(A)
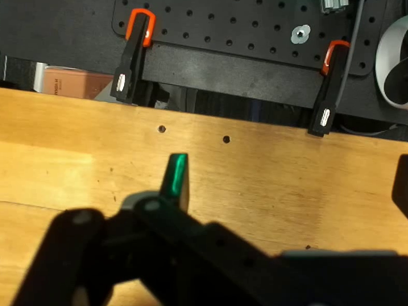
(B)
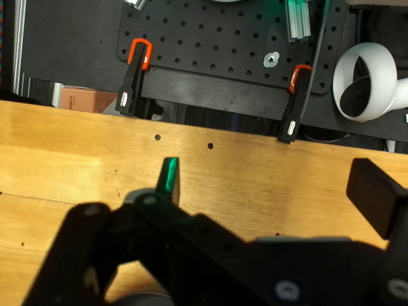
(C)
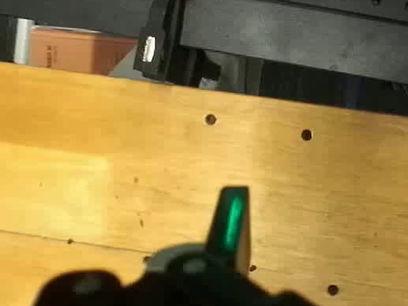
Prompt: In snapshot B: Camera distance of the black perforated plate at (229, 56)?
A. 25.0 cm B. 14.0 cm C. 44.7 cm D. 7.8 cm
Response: C

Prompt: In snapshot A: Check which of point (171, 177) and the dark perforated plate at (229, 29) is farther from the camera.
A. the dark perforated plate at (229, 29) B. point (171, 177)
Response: A

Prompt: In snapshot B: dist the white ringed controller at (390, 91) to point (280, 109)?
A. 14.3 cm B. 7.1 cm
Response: A

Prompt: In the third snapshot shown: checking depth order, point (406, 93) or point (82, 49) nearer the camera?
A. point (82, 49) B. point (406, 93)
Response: B

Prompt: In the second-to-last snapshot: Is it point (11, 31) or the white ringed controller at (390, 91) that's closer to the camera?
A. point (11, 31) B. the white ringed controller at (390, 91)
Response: B

